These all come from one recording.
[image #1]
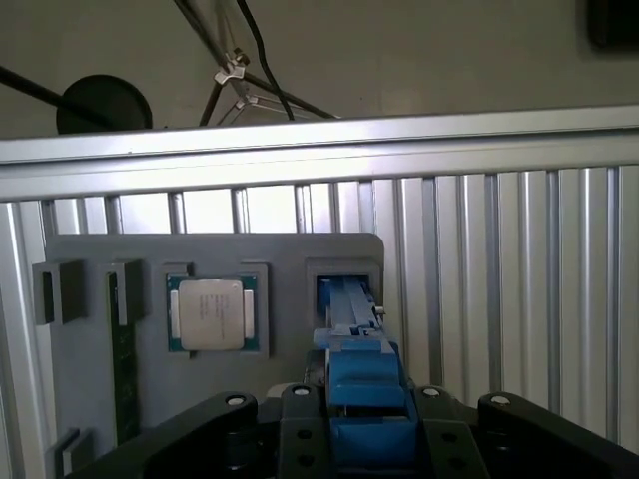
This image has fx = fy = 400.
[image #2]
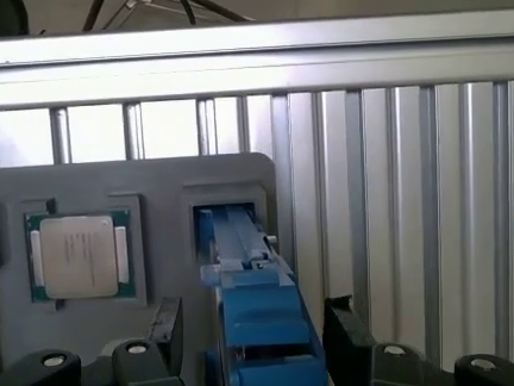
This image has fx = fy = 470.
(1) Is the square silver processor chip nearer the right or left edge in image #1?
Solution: left
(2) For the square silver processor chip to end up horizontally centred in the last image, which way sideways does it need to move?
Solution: right
